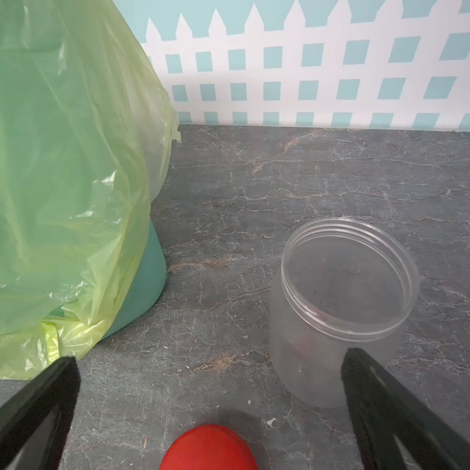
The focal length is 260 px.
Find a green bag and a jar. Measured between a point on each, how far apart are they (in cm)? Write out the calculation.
Green bag: at (5, 114), depth ≈ 10.9 cm
Jar: at (321, 319), depth ≈ 12.4 cm
Gap in the image plane ≈ 16.1 cm
Depth gap = 12.4 − 10.9 = 1.5 cm
Straight-line distance = √(gap in the image plane² + depth gap²) = √(16.1² + 1.5²) = 16.2 cm
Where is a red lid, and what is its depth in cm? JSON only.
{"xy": [208, 447], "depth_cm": 17.5}
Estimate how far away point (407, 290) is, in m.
0.12
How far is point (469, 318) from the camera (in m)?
0.23
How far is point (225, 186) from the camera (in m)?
0.39
